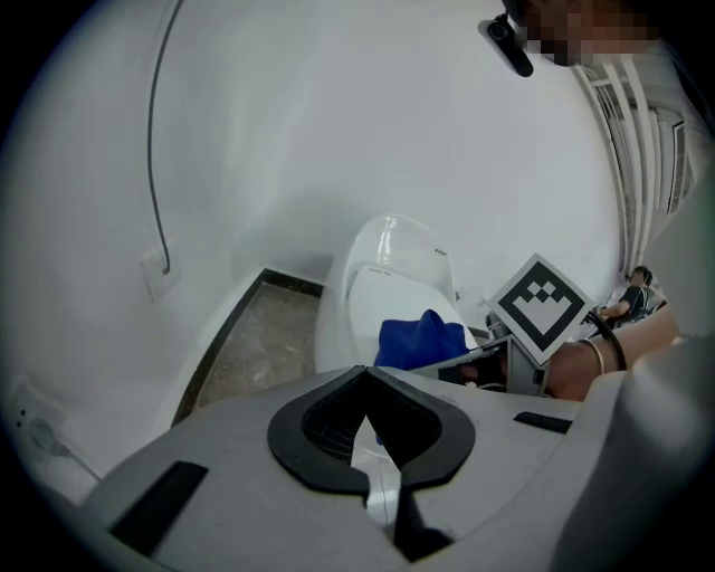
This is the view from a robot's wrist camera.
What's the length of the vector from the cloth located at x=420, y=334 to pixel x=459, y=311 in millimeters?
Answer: 1214
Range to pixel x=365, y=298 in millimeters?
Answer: 371
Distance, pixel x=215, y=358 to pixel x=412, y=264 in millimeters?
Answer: 780
